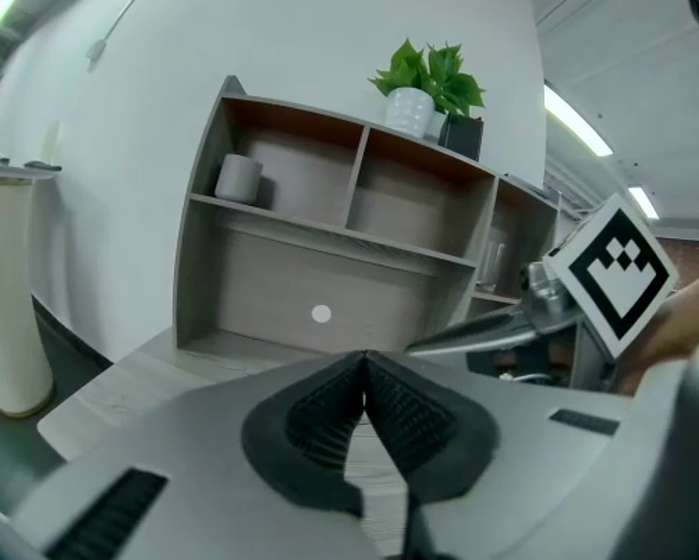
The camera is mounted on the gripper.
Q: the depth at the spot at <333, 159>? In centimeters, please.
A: 46.0
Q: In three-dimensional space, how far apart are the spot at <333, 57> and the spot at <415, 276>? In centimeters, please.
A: 65.3
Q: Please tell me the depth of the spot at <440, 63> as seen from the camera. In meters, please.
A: 0.269
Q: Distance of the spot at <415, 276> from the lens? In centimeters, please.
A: 54.6
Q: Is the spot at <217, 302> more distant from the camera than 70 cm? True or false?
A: false
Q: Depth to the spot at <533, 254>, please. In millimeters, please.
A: 484
